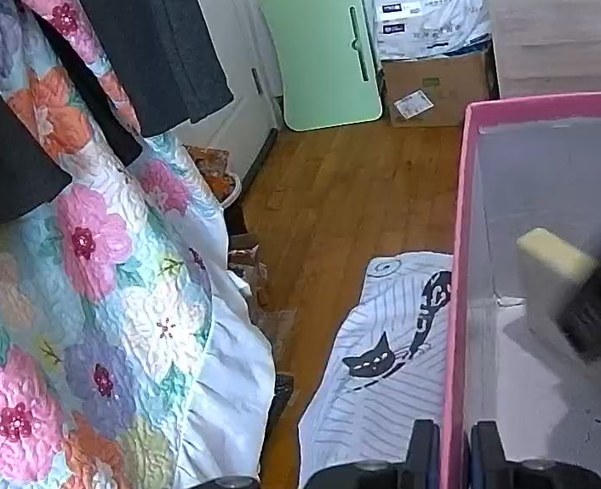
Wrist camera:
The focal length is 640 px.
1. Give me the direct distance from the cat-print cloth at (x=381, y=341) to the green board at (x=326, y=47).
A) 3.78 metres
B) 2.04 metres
B
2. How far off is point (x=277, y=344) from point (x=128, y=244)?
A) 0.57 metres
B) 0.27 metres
A
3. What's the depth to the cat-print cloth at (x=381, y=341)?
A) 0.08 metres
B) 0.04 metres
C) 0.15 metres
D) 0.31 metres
D
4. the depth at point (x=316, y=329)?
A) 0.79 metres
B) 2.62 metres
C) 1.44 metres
C
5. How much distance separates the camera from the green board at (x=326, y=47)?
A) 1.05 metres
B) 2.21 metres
B
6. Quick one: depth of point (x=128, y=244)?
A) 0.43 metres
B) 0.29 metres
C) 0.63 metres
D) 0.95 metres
D
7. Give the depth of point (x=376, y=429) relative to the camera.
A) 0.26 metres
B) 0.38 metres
A
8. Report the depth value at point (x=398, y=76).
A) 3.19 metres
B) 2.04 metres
B
